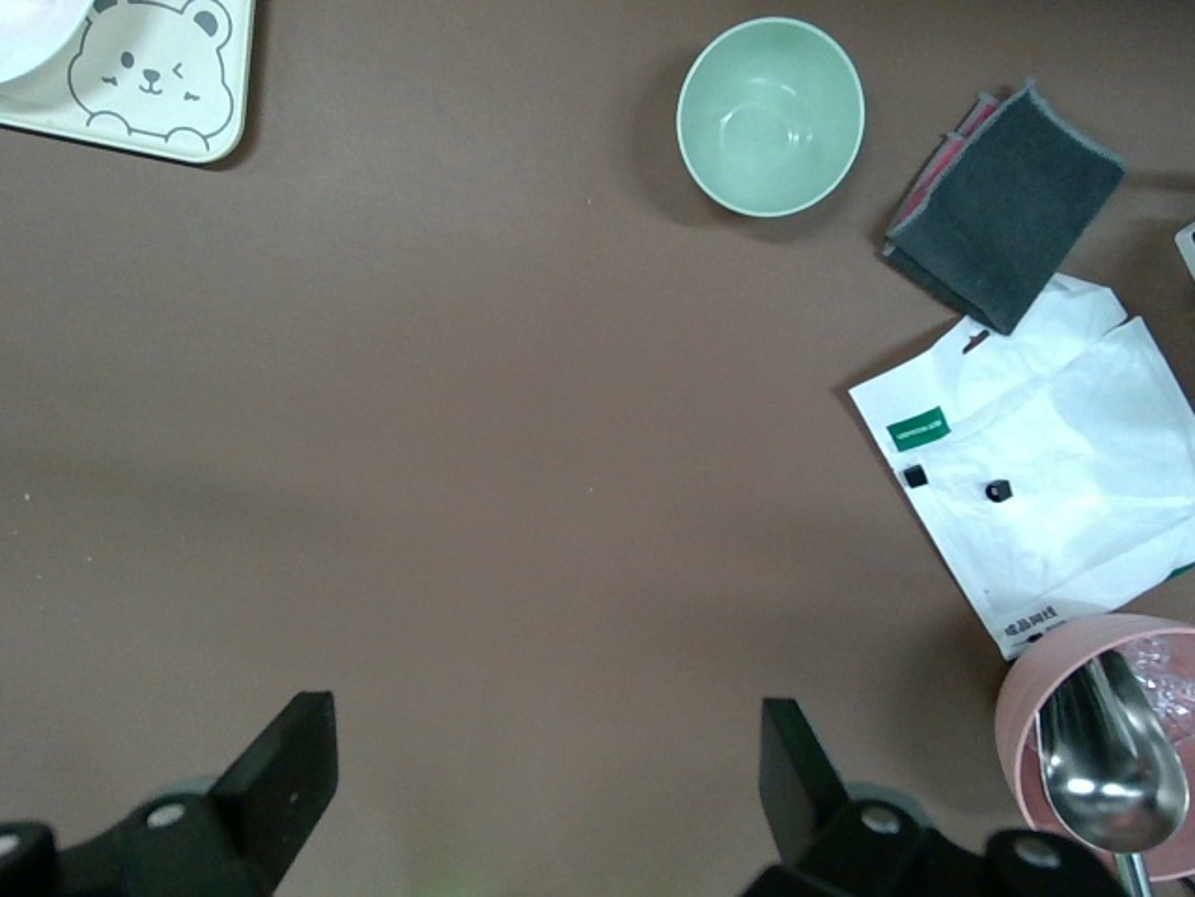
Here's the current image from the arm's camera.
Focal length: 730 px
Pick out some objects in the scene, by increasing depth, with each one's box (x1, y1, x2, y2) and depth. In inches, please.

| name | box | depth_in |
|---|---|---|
| green bowl | [676, 17, 865, 217] | 19.7 |
| white bear tray | [0, 0, 254, 164] | 20.0 |
| dark gray cloth | [885, 84, 1124, 335] | 20.0 |
| pink bowl | [995, 613, 1195, 880] | 20.5 |
| metal spoon | [1038, 650, 1189, 897] | 21.4 |
| white paper bag | [851, 277, 1195, 658] | 21.8 |

